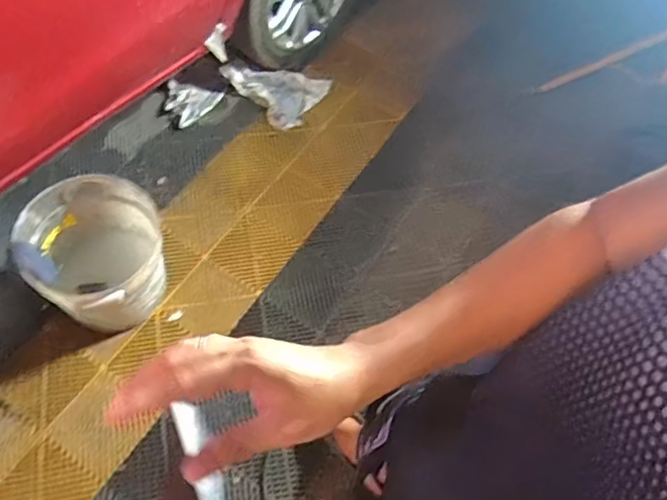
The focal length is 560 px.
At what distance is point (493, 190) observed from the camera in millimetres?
1649

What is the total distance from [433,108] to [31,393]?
4.628 ft

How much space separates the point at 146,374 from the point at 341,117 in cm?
143.8

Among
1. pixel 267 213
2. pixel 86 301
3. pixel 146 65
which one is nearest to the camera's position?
pixel 86 301

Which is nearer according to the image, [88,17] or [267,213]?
[88,17]

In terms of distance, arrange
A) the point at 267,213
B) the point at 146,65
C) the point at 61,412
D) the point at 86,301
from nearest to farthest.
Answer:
the point at 86,301
the point at 61,412
the point at 146,65
the point at 267,213

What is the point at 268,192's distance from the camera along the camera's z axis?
1.63 m

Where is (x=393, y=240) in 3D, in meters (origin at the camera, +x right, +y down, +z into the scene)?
(0.172, -0.028, 1.605)

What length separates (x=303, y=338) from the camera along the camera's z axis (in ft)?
4.84

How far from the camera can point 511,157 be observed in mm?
1659

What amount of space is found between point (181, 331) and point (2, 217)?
565mm

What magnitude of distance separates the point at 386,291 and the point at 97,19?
0.99 meters

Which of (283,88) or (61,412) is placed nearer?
(61,412)

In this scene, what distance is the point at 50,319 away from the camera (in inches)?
54.44

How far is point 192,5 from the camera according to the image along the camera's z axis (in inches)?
58.31

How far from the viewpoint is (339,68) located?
178.3 cm

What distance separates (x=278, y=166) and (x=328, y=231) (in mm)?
266

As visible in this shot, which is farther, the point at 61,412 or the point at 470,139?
the point at 470,139

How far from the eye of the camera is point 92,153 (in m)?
1.61

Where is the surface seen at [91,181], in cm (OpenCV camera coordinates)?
(-56.3, -15.8, 127.8)

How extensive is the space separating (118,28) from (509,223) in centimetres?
119.6

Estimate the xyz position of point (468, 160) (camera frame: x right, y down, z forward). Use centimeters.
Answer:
(38.9, -25.8, 162.1)

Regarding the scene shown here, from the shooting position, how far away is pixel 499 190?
1651mm
